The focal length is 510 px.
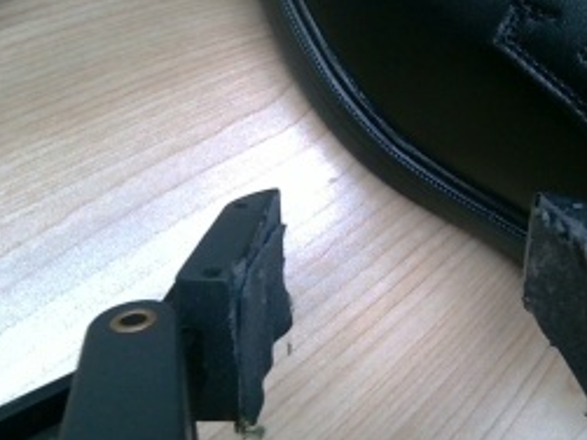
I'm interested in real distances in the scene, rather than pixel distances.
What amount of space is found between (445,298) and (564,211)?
6.7 centimetres

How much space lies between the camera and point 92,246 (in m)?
0.139

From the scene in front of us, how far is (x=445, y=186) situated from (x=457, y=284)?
0.031 metres

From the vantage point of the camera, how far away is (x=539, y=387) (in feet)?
0.471

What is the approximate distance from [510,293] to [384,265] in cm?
4.2

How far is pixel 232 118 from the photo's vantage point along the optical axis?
6.25 inches

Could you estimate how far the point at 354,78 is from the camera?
0.150 metres

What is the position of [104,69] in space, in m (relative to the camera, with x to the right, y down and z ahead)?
(-0.055, -0.045, 0.158)

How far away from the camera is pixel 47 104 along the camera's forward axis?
0.495ft

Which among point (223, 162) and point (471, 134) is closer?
point (471, 134)

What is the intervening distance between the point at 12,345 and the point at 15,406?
7.0 cm

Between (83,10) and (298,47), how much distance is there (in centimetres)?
6.7

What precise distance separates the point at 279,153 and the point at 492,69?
6.7 cm

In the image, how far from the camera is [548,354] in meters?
0.148

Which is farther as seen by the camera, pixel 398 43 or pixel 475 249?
pixel 475 249

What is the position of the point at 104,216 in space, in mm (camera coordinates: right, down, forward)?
(-50, -1, 142)

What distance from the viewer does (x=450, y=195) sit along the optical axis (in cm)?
14.4

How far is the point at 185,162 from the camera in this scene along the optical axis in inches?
5.95

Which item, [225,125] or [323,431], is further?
[225,125]

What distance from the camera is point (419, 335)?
14.3cm

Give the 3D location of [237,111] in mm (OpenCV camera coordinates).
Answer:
(-17, -34, 160)
